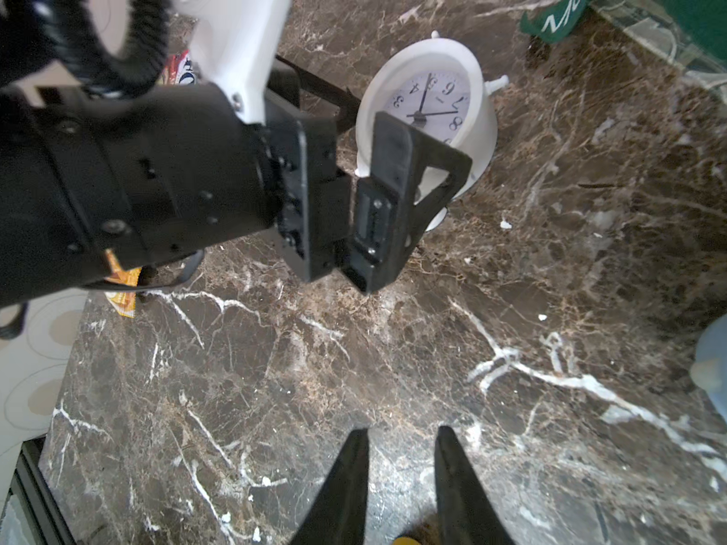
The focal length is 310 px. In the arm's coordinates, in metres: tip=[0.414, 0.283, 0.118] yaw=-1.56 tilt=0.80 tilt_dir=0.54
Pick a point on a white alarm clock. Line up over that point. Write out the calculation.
White alarm clock: at (430, 87)
Where the gripper would land: (480, 393)
Gap right in the image ~ -0.016 m
Gap up in the image ~ 0.179 m
Image right, in the arm's axes = (cos(yaw), sin(yaw)) = (cos(-1.56), sin(-1.56)) = (0.011, -1.000)
Image up, in the arm's axes = (-sin(yaw), cos(yaw)) = (1.000, 0.011)
Move = gap right * image right + gap up * image up = -0.016 * (0.011, -1.000) + 0.179 * (1.000, 0.011) = (0.179, 0.018) m
Goal = tip + move = (0.414, 0.283) + (0.179, 0.018) = (0.593, 0.301) m
Distance to move = sqrt(0.179**2 + 0.018**2) = 0.180 m
Lined up already (within 0.02 m)? 0.180 >= 0.02, so no
